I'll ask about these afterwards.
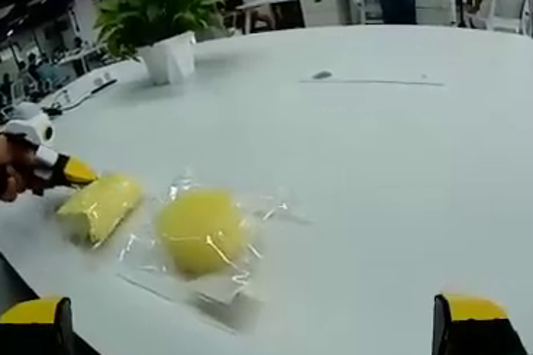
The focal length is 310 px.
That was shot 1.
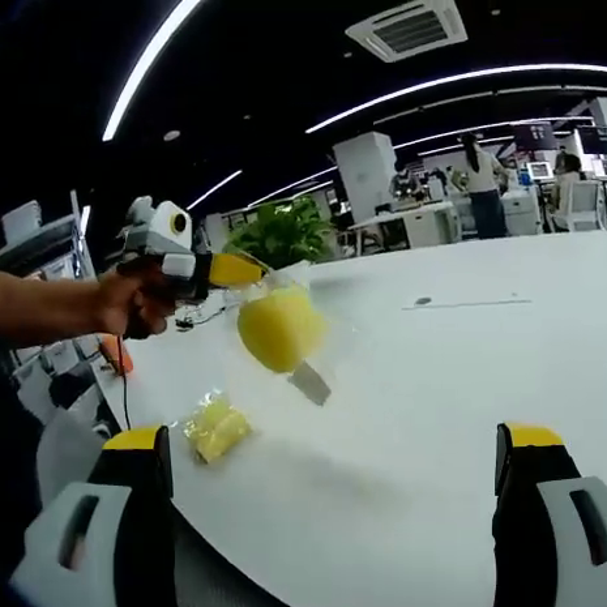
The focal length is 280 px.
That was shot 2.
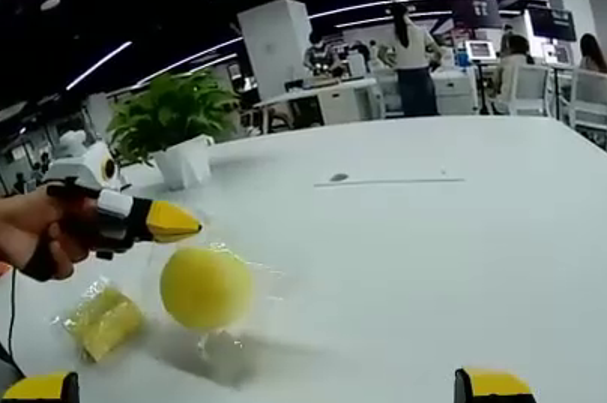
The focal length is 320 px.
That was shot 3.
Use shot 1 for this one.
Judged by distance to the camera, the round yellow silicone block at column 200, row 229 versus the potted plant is closer.
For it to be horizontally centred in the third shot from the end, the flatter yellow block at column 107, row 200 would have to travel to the right.
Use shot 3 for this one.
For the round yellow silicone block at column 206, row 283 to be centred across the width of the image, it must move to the right.
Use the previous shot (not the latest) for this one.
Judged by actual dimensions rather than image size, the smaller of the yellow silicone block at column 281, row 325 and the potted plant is the yellow silicone block.
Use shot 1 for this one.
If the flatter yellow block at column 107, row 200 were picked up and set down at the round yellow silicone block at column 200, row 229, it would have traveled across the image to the right.
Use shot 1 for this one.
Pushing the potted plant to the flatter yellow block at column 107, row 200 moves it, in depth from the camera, closer
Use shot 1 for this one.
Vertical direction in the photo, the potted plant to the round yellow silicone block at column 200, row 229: down.
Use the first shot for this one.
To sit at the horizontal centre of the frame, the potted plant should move right.
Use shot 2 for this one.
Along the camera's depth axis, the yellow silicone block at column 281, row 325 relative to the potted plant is closer.
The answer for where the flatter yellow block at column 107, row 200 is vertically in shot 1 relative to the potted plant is down.
